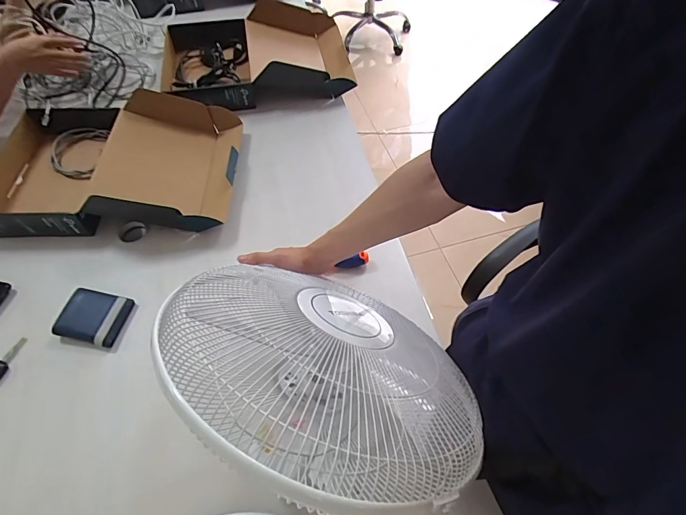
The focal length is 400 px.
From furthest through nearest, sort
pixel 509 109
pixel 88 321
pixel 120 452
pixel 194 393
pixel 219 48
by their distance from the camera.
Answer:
pixel 219 48 → pixel 88 321 → pixel 120 452 → pixel 194 393 → pixel 509 109

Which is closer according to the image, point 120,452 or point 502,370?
point 502,370

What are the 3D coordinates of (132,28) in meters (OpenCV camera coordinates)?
(-0.574, -0.624, 1.074)

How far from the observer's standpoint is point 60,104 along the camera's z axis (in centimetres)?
99.5

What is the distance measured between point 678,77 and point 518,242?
761mm

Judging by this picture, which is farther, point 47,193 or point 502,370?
point 47,193

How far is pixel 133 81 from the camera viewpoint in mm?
1046

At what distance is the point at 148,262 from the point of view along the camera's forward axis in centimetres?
80.3

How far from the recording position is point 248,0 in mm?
1241

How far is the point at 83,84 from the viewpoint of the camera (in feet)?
3.336

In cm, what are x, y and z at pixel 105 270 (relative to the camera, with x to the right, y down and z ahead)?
(-46.4, 2.4, 77.5)

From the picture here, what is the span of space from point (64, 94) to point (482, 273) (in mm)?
1136

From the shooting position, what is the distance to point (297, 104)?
109.7cm

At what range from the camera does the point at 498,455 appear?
1.501ft

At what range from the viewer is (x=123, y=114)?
0.887 meters

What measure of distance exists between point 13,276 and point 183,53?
2.394ft

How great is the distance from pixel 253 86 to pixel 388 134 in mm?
1205

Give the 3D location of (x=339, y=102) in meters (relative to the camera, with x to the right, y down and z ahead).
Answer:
(-0.008, -0.430, 1.101)

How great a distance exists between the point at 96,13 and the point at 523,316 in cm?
123.6

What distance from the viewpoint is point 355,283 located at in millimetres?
808

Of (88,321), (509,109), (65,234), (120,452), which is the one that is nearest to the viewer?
(509,109)

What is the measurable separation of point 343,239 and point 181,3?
1055mm

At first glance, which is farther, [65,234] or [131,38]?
[131,38]
